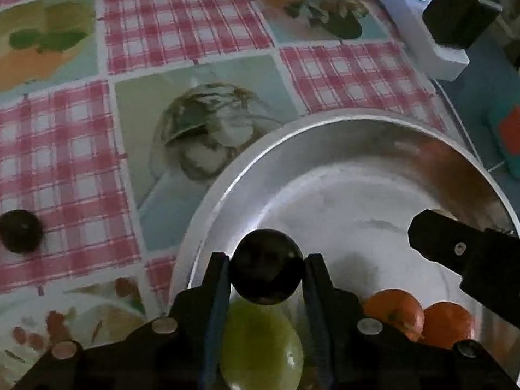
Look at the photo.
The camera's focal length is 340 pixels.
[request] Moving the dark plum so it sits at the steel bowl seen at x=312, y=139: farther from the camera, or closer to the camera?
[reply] farther
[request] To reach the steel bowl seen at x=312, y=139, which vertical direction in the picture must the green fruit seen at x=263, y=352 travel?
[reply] up
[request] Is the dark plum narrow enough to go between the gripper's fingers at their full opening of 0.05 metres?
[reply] yes
